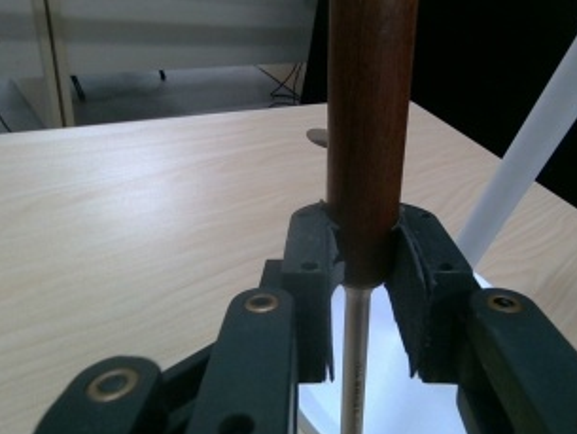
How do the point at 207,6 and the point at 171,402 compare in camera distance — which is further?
the point at 207,6

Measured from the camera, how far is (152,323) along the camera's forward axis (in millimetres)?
273

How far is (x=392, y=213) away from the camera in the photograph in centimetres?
9.3

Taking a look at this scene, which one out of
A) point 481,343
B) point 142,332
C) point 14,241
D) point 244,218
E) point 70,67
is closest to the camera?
point 481,343

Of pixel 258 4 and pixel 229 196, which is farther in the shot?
pixel 258 4

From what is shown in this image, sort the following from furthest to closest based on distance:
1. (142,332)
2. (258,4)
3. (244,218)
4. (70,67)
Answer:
(258,4), (70,67), (244,218), (142,332)

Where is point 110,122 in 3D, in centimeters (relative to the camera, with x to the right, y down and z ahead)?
(-68.1, -36.5, 163.2)

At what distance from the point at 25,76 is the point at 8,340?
1.29 m

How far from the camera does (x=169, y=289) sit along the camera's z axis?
29.5 cm

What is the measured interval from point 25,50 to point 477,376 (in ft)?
4.89

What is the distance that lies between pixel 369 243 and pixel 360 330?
0.03m

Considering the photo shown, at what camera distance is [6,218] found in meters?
0.32

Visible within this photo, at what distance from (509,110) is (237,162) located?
3.242 ft

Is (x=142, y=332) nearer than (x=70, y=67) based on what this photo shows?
Yes

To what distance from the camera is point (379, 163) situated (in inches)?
3.44

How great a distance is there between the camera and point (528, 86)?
1.05 metres

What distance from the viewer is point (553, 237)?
449 millimetres

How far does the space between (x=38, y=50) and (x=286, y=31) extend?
38.25 inches

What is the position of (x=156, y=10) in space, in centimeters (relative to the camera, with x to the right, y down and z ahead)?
(-44.1, -69.2, 140.2)

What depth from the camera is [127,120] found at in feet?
5.48

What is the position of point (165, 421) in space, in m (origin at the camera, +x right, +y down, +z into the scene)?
(-0.018, 0.030, 0.062)

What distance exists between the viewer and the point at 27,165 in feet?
1.19

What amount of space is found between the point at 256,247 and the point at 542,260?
0.986 feet
